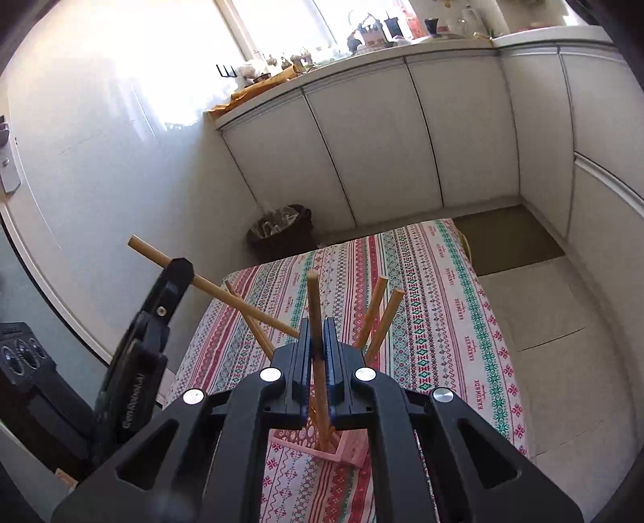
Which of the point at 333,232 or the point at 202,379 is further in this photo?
the point at 333,232

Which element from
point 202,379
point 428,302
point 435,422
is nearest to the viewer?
point 435,422

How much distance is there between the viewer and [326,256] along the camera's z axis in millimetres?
560

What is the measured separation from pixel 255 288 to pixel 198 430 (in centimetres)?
53.5

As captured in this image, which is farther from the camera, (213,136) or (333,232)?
(333,232)

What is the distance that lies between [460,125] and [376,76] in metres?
0.358

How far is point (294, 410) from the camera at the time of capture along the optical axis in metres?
0.064

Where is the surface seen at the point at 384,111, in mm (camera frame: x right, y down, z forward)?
(242, -558, 745)

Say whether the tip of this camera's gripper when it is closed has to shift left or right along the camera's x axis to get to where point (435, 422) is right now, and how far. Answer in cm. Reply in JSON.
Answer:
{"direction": "right", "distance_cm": 3.1}

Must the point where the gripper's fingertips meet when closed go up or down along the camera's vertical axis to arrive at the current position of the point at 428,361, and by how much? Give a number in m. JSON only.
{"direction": "down", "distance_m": 0.090}

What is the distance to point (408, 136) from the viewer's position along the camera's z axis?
0.789 metres

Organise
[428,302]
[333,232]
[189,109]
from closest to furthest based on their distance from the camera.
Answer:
[428,302] < [189,109] < [333,232]

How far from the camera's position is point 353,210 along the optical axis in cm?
103.5

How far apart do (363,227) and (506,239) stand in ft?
2.047

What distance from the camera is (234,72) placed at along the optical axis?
1.010m

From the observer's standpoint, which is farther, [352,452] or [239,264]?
[239,264]

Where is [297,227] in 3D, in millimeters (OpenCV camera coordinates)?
(-73, -140, 880)

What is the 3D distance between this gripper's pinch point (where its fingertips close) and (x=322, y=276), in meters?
0.385

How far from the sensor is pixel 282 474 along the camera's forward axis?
0.230 meters

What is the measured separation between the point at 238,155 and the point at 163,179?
42.1 centimetres

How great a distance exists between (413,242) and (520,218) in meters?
0.765

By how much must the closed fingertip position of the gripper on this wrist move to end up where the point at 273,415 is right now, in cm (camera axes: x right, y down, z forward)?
(-1.4, 0.7, -6.7)

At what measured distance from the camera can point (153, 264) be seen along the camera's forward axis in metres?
0.552

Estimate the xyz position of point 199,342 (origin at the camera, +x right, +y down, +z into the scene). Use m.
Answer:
(-0.262, 0.169, 0.491)

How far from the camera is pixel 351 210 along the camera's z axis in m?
1.036

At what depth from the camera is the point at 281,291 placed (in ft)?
1.732

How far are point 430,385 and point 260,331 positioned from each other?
217mm
